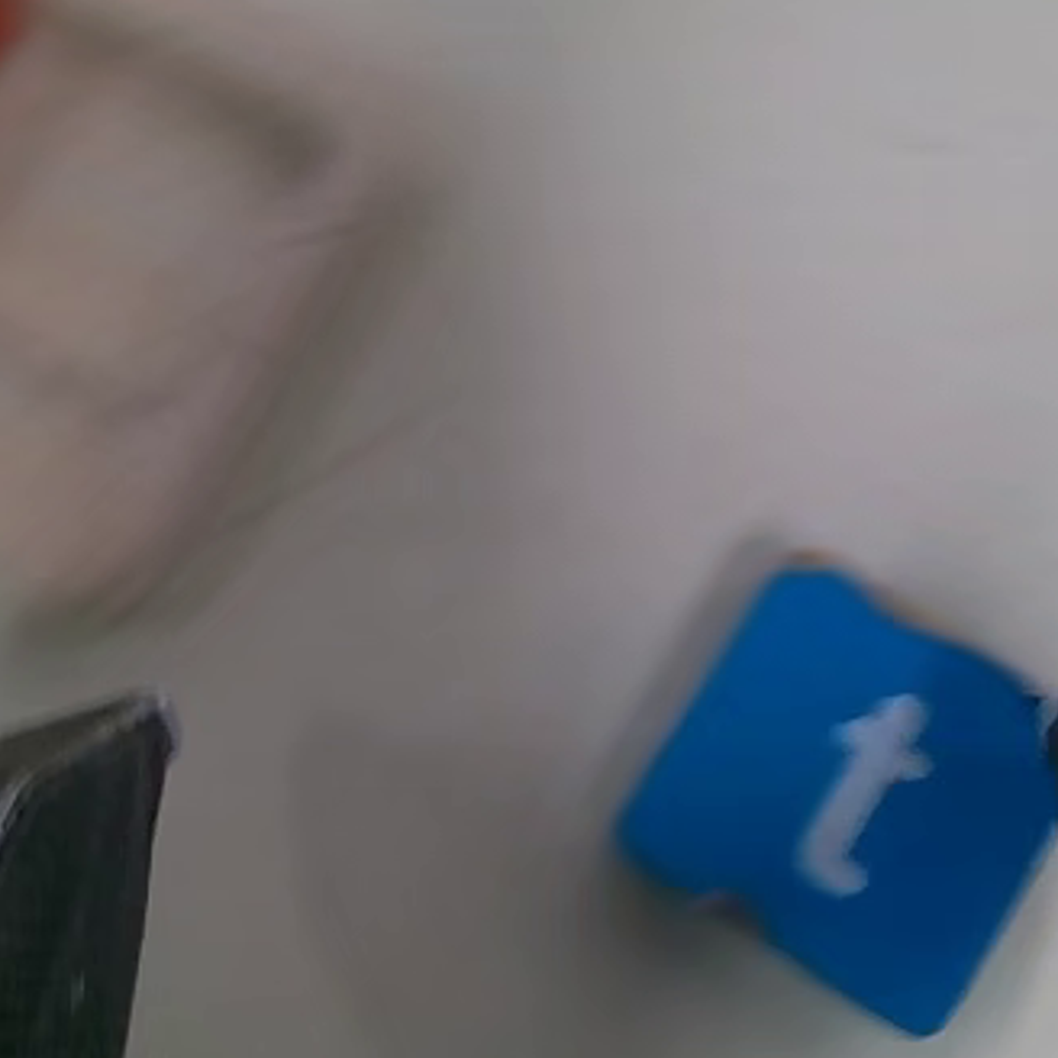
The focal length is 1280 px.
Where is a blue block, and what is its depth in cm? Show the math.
Location: (849, 788)
Edge pixels: (700, 692), (1021, 891)
Size in the image = √((1021 − 700)² + (891 − 692)²) = 378 px
Real size ≈ 3.2 cm
Distance from the camera = focal length × real size / size in the image = 1280 × 3.2 / 378 = 10.8 cm
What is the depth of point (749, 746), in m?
0.113
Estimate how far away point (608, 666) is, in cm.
11.5
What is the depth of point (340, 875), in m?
0.112
